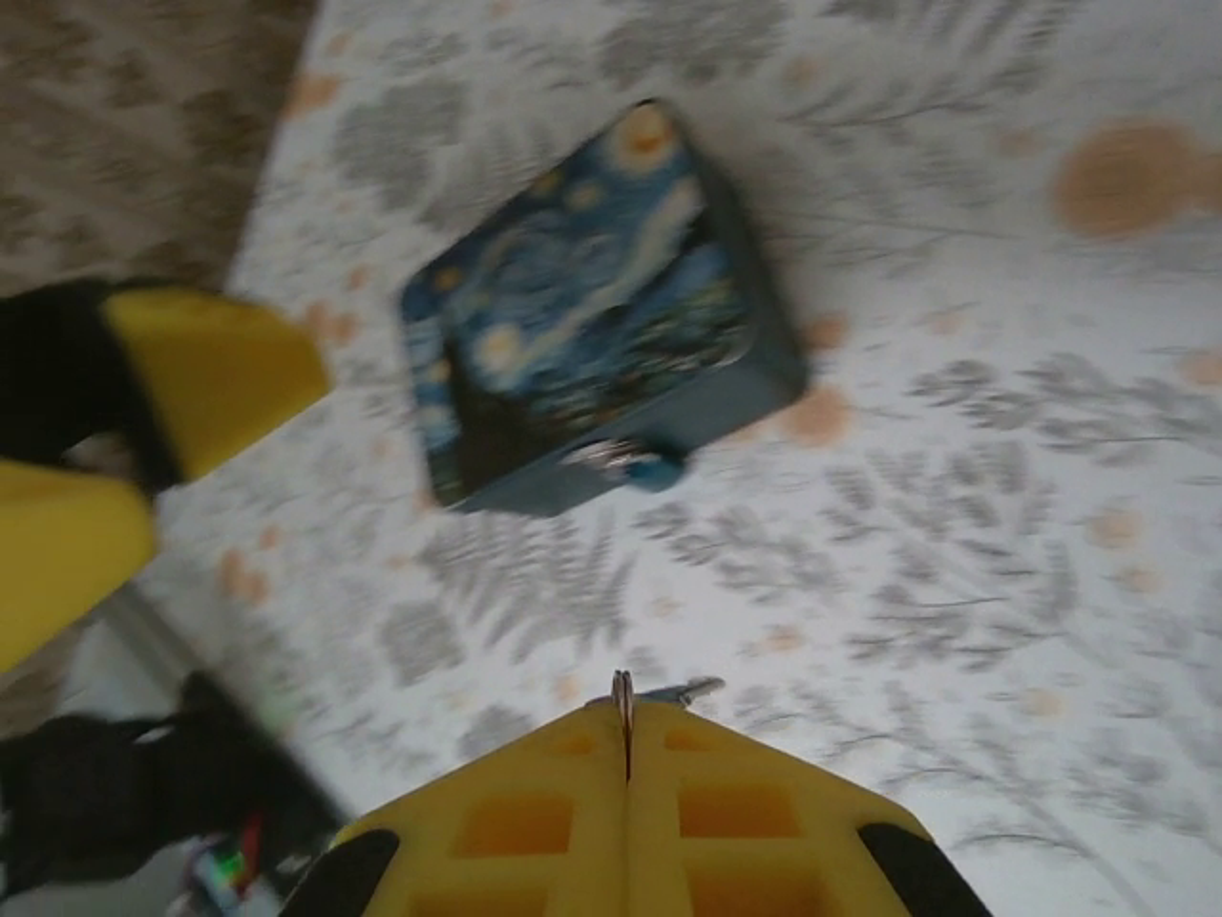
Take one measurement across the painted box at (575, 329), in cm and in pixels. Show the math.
Real span ≈ 15.3 cm
Endpoints: (496, 210), (676, 481)
Span in the image = √((676 − 496)² + (481 − 210)²) = 325 px
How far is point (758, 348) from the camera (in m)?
0.279
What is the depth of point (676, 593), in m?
0.354
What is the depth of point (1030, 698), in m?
0.266
